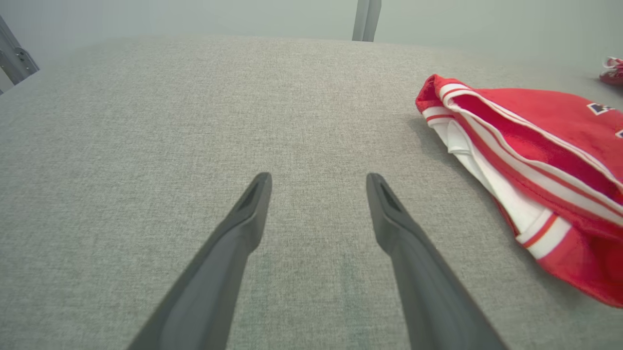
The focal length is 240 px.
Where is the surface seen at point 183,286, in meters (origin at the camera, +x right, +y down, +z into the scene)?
(-0.033, 0.030, 0.060)

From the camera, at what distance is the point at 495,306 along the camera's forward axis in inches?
5.07

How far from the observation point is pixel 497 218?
16.2cm

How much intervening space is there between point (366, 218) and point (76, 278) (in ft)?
0.549

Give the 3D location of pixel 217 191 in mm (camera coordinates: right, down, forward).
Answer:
(-63, 15, 160)

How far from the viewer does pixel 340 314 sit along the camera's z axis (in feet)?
0.407

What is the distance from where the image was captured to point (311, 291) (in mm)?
129

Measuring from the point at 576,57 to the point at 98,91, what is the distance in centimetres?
135.8

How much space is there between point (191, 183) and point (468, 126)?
203mm

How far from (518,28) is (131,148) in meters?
1.026

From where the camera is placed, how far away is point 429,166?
0.611 feet

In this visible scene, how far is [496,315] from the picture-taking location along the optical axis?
12.6cm

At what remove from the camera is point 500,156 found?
16.4cm

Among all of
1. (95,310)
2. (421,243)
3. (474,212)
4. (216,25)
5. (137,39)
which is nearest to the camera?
(421,243)

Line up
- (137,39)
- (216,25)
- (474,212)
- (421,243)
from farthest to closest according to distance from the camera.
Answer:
(216,25), (137,39), (474,212), (421,243)

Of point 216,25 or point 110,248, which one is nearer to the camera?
point 110,248

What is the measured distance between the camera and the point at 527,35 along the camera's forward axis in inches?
28.49

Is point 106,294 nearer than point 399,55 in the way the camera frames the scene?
Yes

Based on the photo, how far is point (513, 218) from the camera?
15.3cm

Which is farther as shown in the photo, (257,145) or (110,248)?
(257,145)

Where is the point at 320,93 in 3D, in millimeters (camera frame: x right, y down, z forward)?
(8, -79, 246)

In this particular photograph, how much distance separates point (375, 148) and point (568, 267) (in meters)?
0.137

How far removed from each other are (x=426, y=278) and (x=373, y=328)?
0.245 feet
